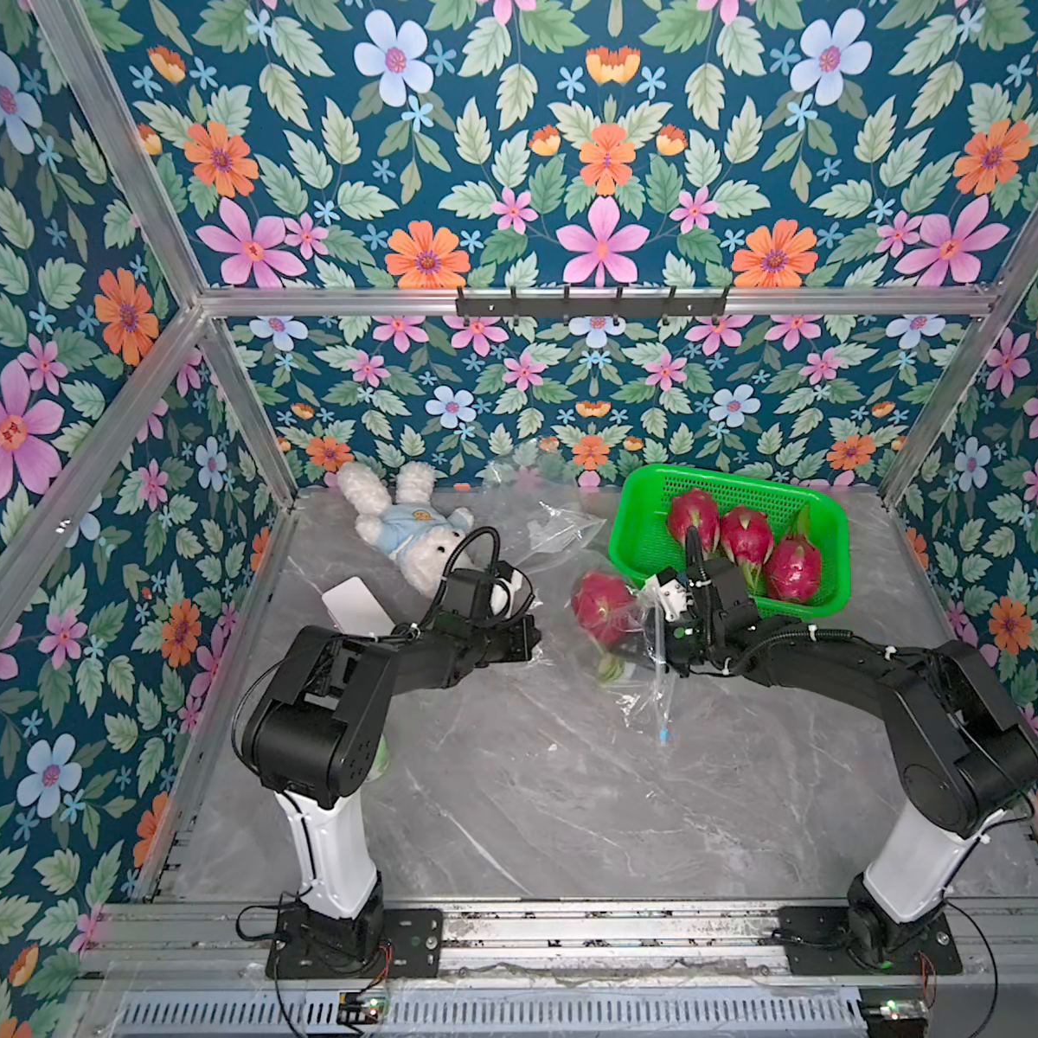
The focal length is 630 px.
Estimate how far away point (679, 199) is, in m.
0.846
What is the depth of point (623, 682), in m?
0.904
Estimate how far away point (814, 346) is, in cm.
102.7
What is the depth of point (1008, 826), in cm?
84.4
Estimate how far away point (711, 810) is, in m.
0.853
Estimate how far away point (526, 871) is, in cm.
81.1
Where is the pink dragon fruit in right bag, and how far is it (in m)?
(747, 534), 1.045 m
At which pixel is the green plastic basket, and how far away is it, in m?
(642, 540), 1.140 m
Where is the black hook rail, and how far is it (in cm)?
(513, 305), 92.7 cm
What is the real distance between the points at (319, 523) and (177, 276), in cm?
45.3
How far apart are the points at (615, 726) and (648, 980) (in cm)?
30.9
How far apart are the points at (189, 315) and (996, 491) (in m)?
1.242
